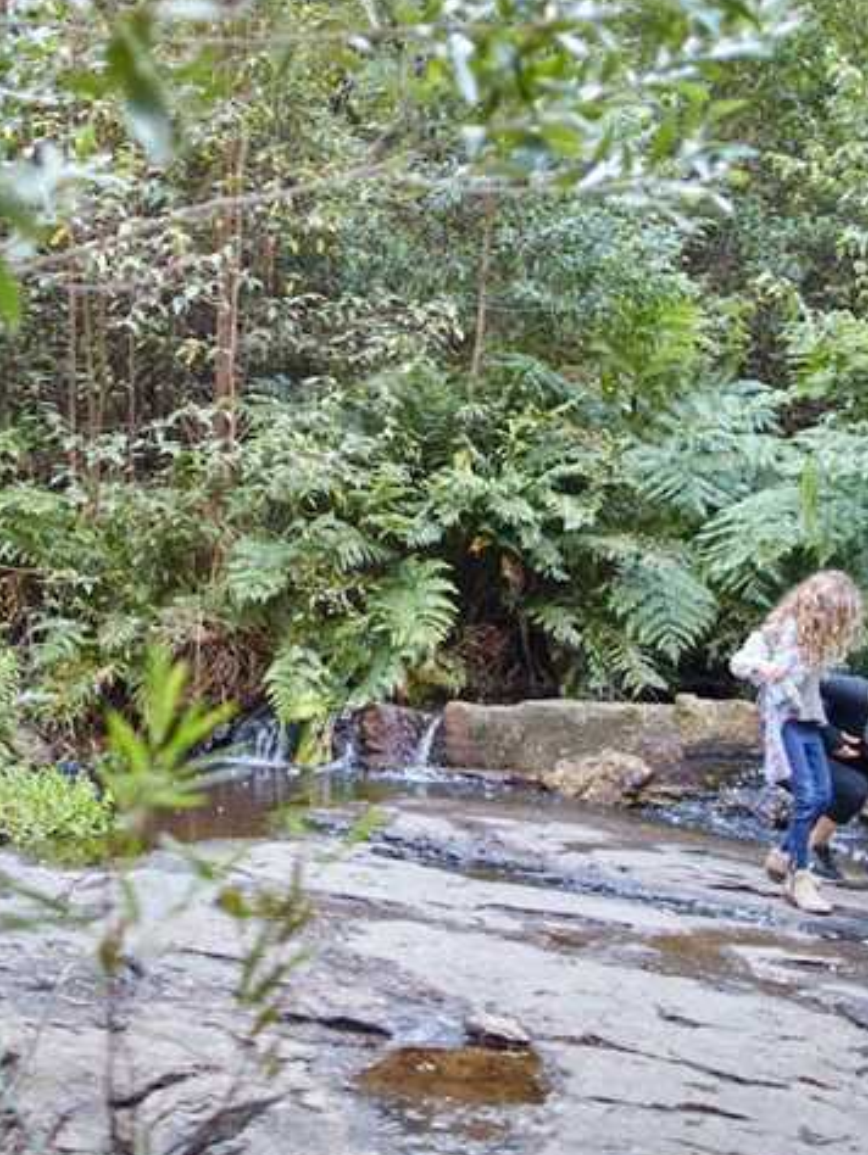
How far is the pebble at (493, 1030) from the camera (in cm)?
447.3
